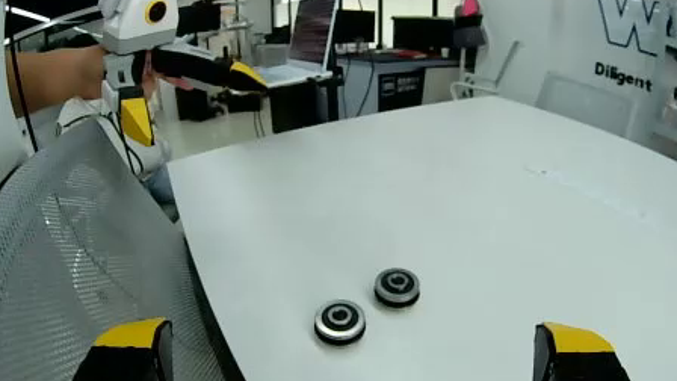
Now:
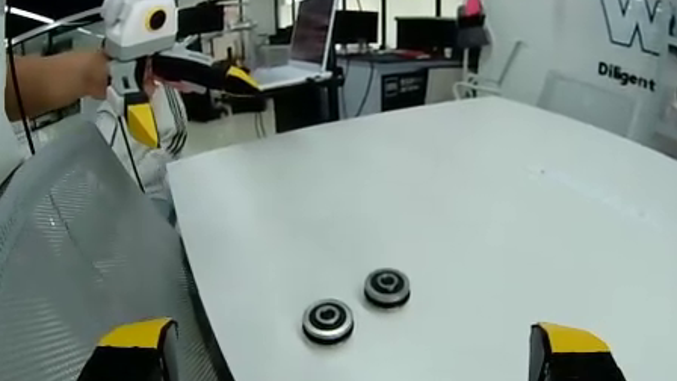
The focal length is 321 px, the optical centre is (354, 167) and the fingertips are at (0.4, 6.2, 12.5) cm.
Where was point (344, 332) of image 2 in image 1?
[356, 332]
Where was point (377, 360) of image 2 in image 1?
[387, 361]
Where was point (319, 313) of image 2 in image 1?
[331, 314]
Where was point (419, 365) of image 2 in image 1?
[430, 364]
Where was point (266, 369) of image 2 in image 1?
[277, 370]
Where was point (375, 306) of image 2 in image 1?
[385, 305]
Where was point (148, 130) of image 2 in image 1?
[142, 127]
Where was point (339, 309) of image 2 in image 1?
[351, 309]
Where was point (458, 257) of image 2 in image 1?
[464, 257]
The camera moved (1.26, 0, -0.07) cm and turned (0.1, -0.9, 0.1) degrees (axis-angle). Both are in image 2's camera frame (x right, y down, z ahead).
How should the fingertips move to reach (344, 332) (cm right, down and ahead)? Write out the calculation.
Match in image 1: (356, 332)
Lens distortion: too large to triangulate
Estimated depth: about 23.2 cm
Right of the camera: about -0.8 cm
Down from the camera: about 13.1 cm
From the fingertips = (right, down, depth) - fingertips = (-0.8, 13.1, 23.2) - (0.4, 6.2, 12.5) = (-1.2, 6.9, 10.7) cm
Would the fingertips close on that exact spot? no
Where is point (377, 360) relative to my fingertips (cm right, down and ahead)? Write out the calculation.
Match in image 1: (387, 361)
Lens distortion: too large to triangulate
Estimated depth: about 22.2 cm
Right of the camera: about 1.8 cm
Down from the camera: about 15.4 cm
From the fingertips = (right, down, depth) - fingertips = (1.8, 15.4, 22.2) - (0.4, 6.2, 12.5) = (1.4, 9.2, 9.7) cm
Would the fingertips close on that exact spot? no
